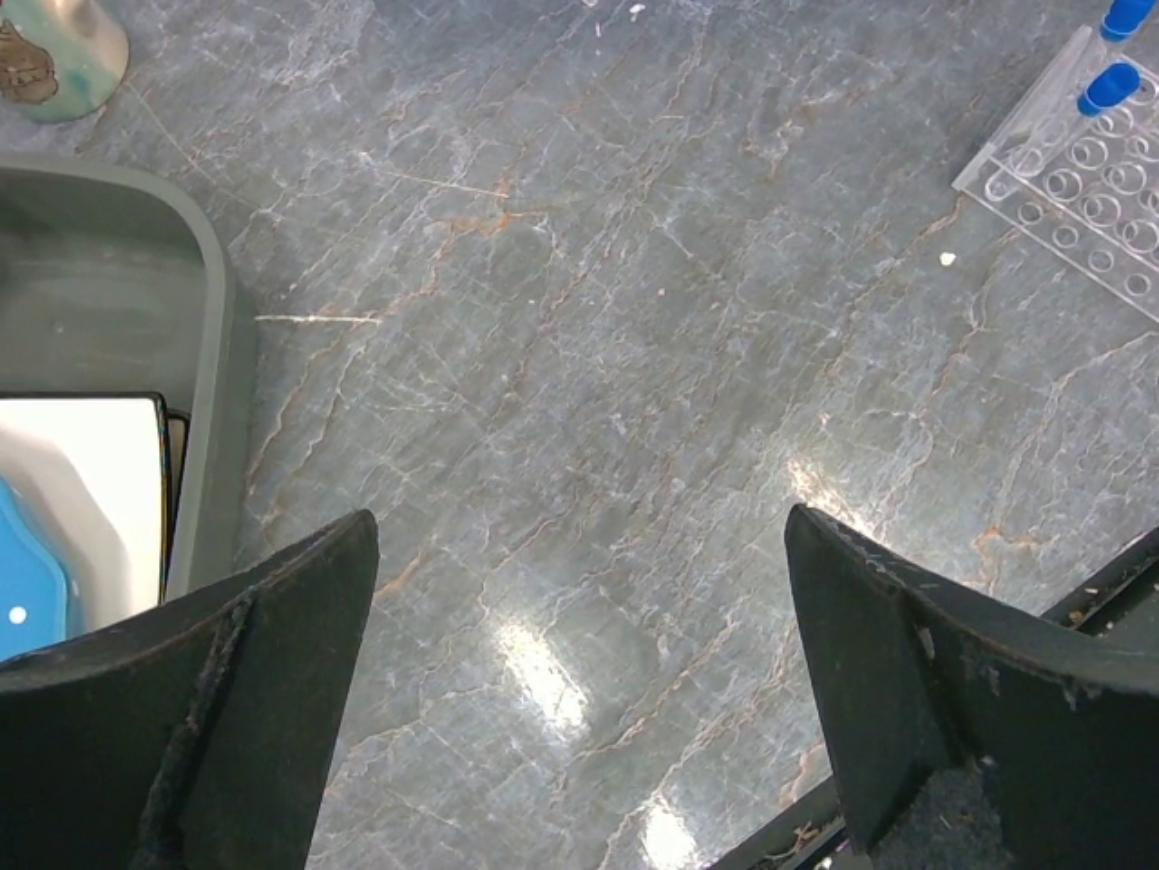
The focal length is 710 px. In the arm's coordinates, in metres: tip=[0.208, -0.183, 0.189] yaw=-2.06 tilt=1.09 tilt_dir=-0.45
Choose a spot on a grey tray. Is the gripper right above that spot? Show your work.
Grey tray: pixel (122, 299)
Where the gripper would land: (617, 558)
Error right in the picture: about -0.249 m
Error up in the picture: about 0.131 m
Picture right, in the arm's axes = (cos(yaw), sin(yaw)) = (cos(-2.06), sin(-2.06)) = (-0.470, -0.883)
Picture up, in the arm's axes = (-sin(yaw), cos(yaw)) = (0.883, -0.470)
Move = error right * picture right + error up * picture up = -0.249 * (-0.470, -0.883) + 0.131 * (0.883, -0.470) = (0.233, 0.158) m
Goal = tip + move = (0.208, -0.183) + (0.233, 0.158) = (0.441, -0.025) m
Distance to move = sqrt(0.233^2 + 0.158^2) = 0.282 m
Lined up (within 0.02 m)? 0.282 >= 0.02, so no
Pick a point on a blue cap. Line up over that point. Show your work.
Blue cap: pixel (1116, 82)
Where the gripper would land: (617, 558)
Error right in the picture: about 0.186 m
Error up in the picture: about 0.162 m
Picture right, in the arm's axes = (cos(yaw), sin(yaw)) = (cos(-2.06), sin(-2.06)) = (-0.470, -0.883)
Picture up, in the arm's axes = (-sin(yaw), cos(yaw)) = (0.883, -0.470)
Move = error right * picture right + error up * picture up = 0.186 * (-0.470, -0.883) + 0.162 * (0.883, -0.470) = (0.056, -0.240) m
Goal = tip + move = (0.208, -0.183) + (0.056, -0.240) = (0.264, -0.423) m
Distance to move = sqrt(0.056^2 + (-0.240)^2) = 0.246 m
Lined up to begin with (within 0.02 m)? 0.246 >= 0.02, so no
